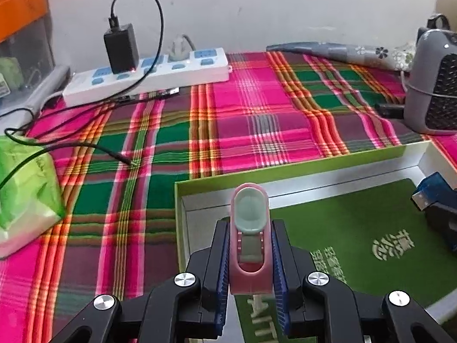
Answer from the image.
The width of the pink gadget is 17 mm.
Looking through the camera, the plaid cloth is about 313 mm away.
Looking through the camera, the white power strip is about 347 mm away.
